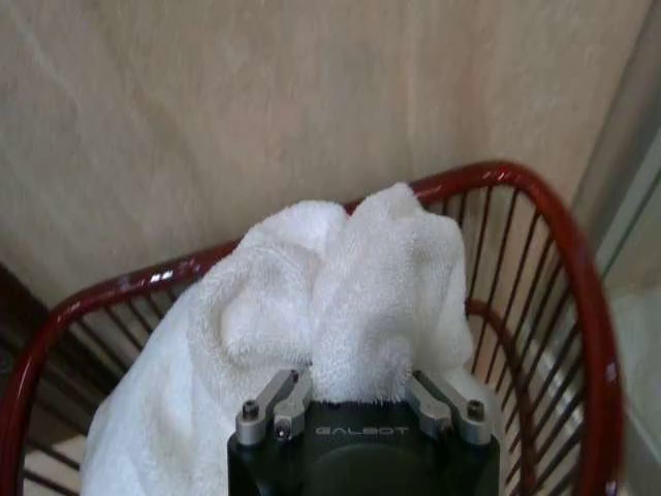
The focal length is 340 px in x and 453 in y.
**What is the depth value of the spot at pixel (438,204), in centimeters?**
30.0 centimeters

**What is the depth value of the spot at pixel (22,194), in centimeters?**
23.7 centimeters

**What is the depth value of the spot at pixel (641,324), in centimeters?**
34.5 centimeters

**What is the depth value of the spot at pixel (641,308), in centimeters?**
34.1 centimeters

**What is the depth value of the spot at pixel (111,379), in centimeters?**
30.4 centimeters

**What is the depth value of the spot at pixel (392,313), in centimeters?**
15.4 centimeters

